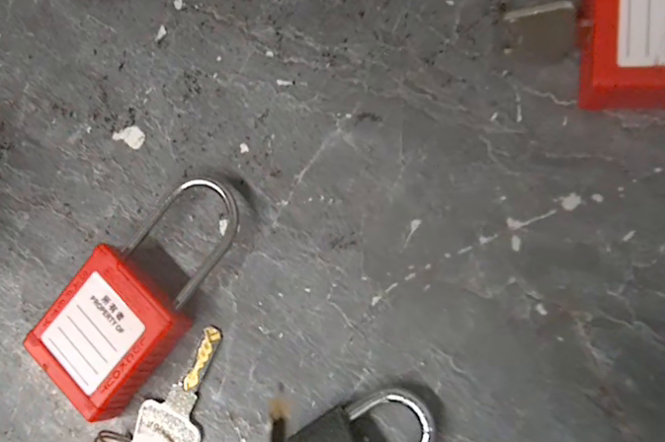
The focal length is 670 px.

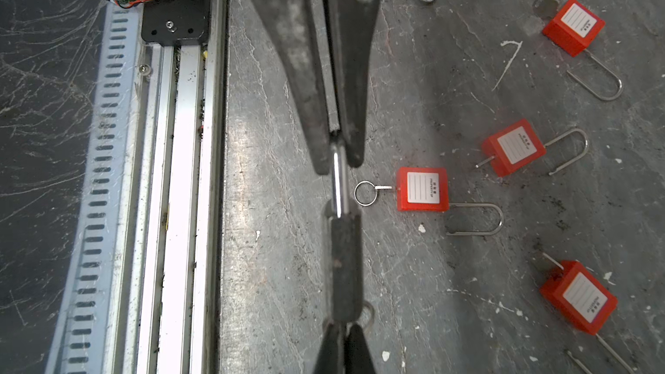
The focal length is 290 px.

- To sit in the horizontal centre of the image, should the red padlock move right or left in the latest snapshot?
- Left
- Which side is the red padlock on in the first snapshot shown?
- Left
